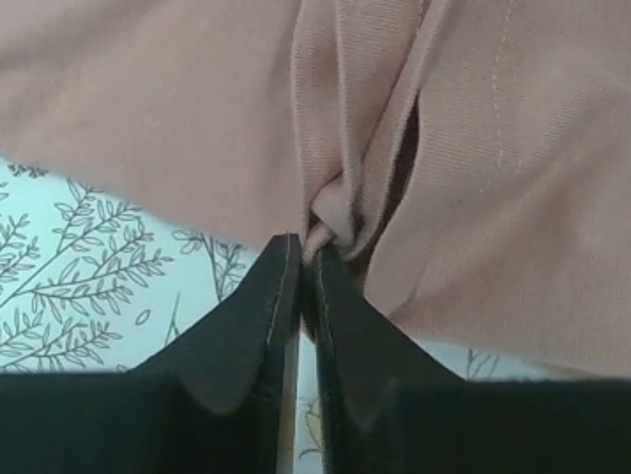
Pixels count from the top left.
Relative to the camera, the spot at pixel [541, 76] sits at a depth of 15 centimetres.
The distance from the camera to the cloth seen at [607, 6] is 15 centimetres.
The estimated distance from the spot at pixel [603, 101] to the cloth seen at [607, 6] is 2 centimetres.
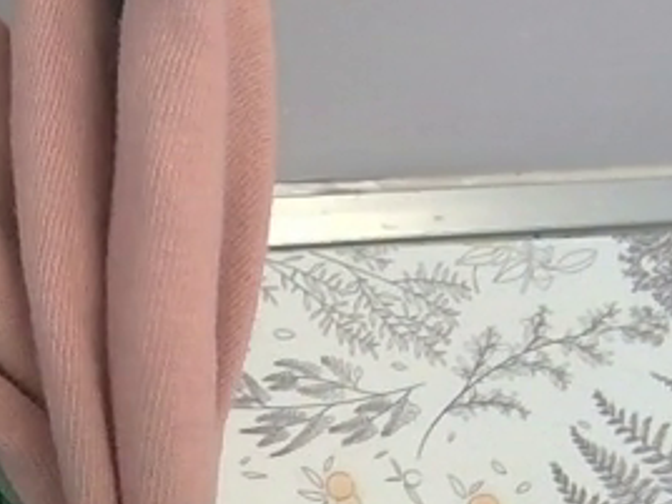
Relative to the camera, the pink t-shirt seen at [124, 154] sits at a depth of 11 centimetres.
The distance from the camera to the spot at pixel [184, 407] is 10 centimetres.
The estimated distance from the spot at pixel [422, 307] to the pink t-shirt seen at [124, 154] is 30 centimetres.
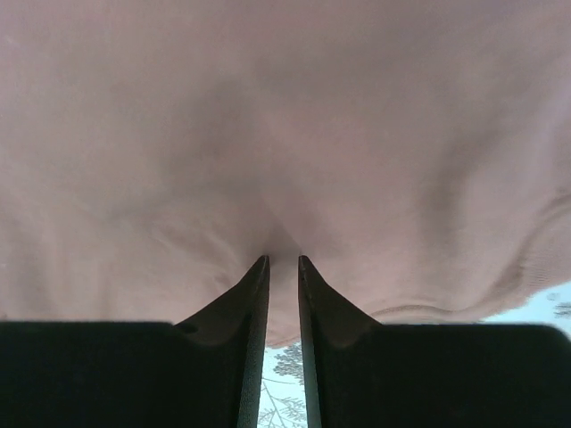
Relative to the camera, the cloth seen at [285, 116] sits at a depth of 12 centimetres.
The distance from the camera to the spot at pixel [248, 242] is 16 centimetres.
The estimated distance from the cloth seen at [285, 116] to the spot at pixel [116, 300] is 15 centimetres.
